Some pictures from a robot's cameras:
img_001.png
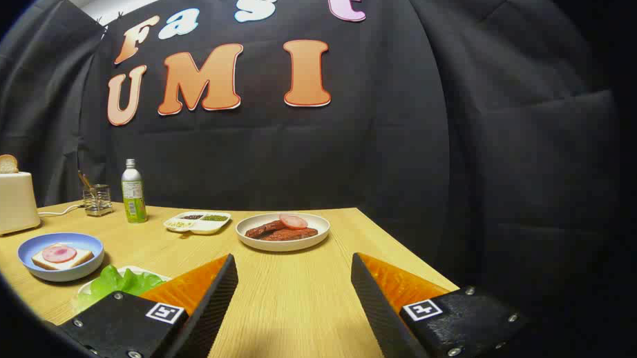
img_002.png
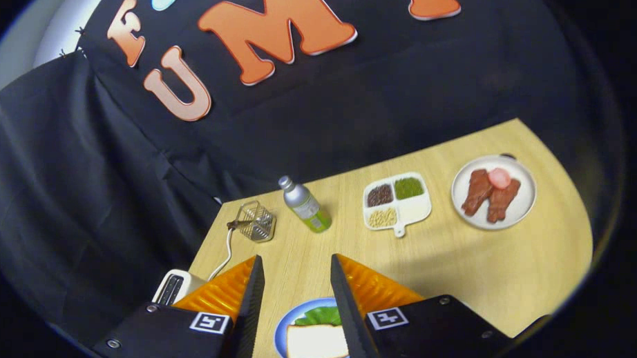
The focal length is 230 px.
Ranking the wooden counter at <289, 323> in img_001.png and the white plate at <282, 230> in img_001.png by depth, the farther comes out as the white plate.
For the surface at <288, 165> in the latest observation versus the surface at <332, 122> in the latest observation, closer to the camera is the surface at <332, 122> in the latest observation.
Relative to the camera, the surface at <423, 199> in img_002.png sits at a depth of fifty centimetres.
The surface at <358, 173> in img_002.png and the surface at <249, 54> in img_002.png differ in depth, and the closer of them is the surface at <249, 54> in img_002.png.
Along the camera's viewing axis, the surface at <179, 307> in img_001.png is seven centimetres out.
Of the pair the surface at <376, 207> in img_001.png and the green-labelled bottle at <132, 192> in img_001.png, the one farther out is the surface at <376, 207> in img_001.png.
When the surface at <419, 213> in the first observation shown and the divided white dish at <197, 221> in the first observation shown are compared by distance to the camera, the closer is the divided white dish at <197, 221> in the first observation shown.
